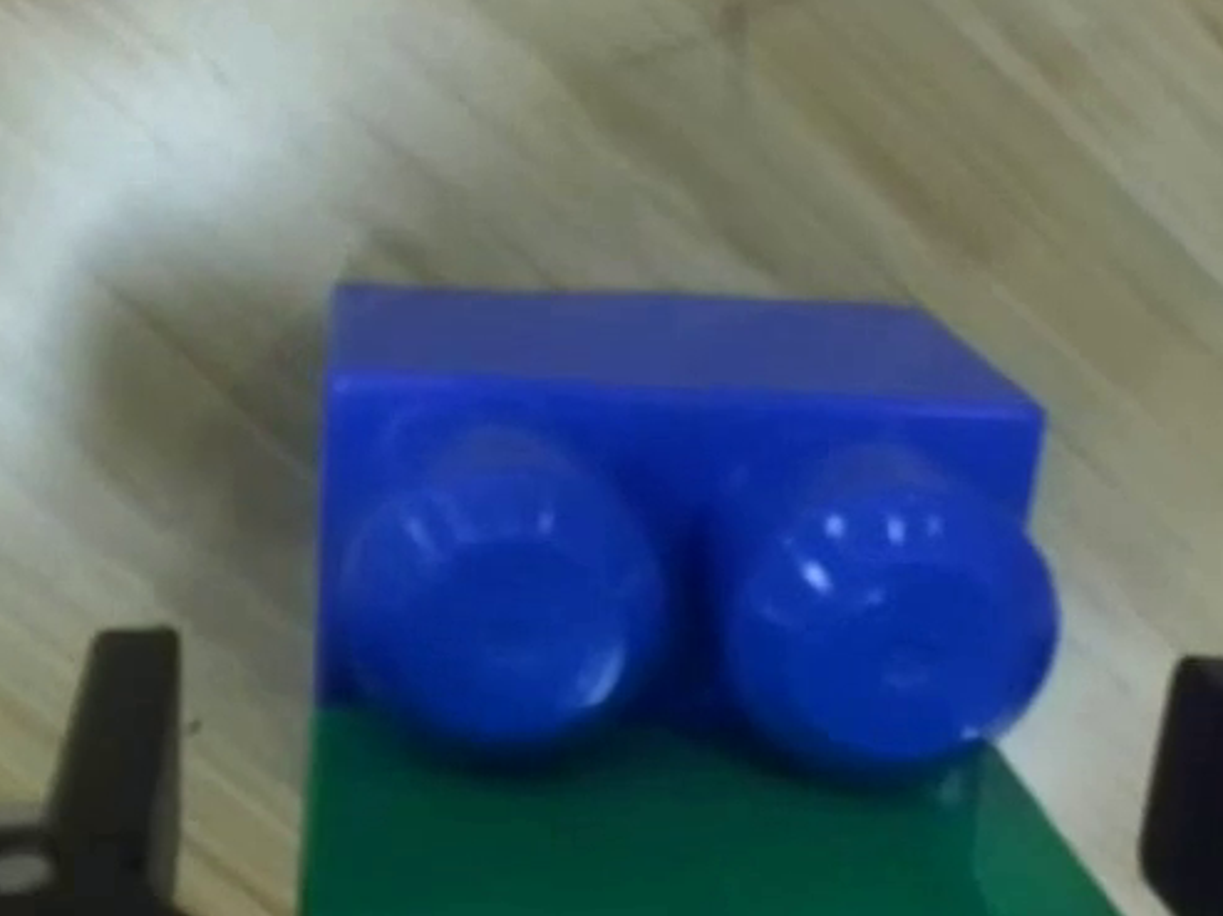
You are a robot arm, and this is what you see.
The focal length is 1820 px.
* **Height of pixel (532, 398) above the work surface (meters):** 0.046
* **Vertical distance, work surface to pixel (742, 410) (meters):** 0.045
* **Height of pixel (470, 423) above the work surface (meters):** 0.047
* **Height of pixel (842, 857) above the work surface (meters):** 0.066
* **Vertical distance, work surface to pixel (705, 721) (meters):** 0.050
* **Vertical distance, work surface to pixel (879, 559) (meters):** 0.059
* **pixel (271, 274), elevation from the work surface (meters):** 0.000
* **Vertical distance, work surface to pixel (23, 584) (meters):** 0.000
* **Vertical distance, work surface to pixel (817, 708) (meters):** 0.060
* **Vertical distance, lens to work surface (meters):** 0.184
